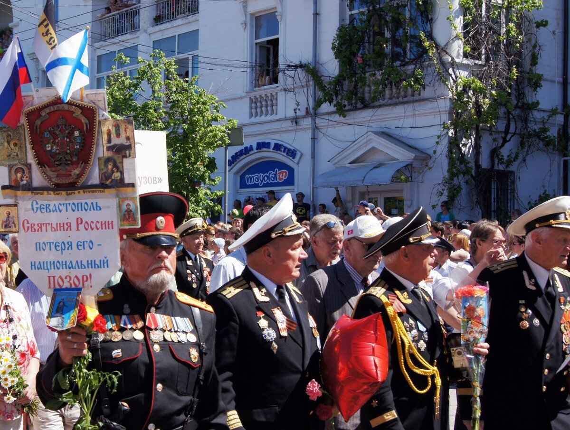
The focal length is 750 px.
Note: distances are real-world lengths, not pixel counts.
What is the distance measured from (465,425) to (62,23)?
25.2 meters

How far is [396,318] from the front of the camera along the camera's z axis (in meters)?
4.18

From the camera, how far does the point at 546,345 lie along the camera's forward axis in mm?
4570

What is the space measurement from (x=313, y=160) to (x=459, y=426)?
14.5m

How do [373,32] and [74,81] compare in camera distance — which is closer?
[74,81]

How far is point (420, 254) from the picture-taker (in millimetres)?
4395

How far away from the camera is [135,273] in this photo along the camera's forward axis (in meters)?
3.69

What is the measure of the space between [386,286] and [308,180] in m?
15.1

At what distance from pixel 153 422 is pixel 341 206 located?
15.1 meters

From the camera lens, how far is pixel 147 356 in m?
3.56

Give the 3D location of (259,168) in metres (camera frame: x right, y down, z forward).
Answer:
(-0.70, -1.29, 20.70)

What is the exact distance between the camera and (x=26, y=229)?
331 cm

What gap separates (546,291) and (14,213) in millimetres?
3218

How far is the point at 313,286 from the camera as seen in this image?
5.46m

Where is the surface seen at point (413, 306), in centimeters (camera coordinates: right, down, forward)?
(74, 53, 432)

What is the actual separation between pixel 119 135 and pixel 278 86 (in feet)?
56.9

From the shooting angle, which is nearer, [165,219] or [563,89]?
[165,219]

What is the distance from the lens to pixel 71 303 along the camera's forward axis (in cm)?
317

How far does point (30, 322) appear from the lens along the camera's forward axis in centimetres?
515

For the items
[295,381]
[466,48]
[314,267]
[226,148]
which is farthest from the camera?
[466,48]

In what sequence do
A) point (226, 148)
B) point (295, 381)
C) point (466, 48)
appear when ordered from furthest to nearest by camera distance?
point (466, 48) > point (226, 148) > point (295, 381)

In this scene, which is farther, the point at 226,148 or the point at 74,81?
the point at 226,148

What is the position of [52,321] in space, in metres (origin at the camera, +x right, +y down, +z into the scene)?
(-0.95, 0.44, 3.09)
